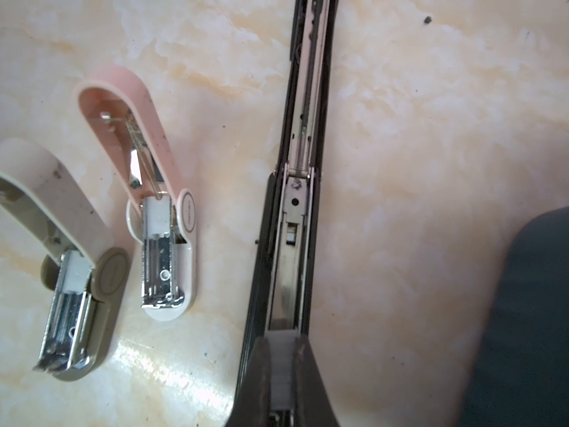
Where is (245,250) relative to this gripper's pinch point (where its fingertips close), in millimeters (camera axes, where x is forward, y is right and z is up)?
(48, -20, 30)

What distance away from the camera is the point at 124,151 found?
101 millimetres

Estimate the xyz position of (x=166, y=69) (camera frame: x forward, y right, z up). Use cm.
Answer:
(15.9, -7.9, 9.1)

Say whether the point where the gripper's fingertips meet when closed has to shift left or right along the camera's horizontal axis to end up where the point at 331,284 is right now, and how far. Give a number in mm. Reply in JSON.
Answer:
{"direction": "right", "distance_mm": 31}

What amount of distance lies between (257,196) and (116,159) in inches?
2.88

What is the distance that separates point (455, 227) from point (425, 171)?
3.8cm

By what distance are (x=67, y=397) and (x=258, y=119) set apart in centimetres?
18.2

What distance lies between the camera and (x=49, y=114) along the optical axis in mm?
150

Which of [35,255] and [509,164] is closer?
[35,255]

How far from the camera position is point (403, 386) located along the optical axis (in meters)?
0.135

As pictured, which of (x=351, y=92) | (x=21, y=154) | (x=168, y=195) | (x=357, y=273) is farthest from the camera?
(x=351, y=92)

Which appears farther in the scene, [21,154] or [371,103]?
[371,103]

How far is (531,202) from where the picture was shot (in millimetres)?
157

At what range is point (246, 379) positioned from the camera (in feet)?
0.228

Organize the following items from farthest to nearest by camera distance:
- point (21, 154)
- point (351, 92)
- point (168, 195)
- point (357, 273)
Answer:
point (351, 92) → point (357, 273) → point (168, 195) → point (21, 154)

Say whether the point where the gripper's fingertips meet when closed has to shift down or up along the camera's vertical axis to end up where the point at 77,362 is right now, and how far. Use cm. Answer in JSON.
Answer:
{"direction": "down", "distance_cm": 1.8}

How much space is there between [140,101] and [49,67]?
0.132 metres

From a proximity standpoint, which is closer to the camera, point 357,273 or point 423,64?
point 357,273

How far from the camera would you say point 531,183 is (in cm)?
16.0

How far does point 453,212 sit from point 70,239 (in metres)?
0.204

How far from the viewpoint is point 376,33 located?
0.566 ft

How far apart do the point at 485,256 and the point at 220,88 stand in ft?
0.644

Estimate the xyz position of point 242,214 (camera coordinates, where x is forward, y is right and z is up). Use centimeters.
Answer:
(14.6, -2.6, 0.0)

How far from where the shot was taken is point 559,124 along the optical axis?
168 mm

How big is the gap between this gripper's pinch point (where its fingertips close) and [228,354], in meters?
0.053

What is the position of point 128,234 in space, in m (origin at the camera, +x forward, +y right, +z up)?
(0.140, -0.093, -0.012)

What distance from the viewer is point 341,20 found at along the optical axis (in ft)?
0.567
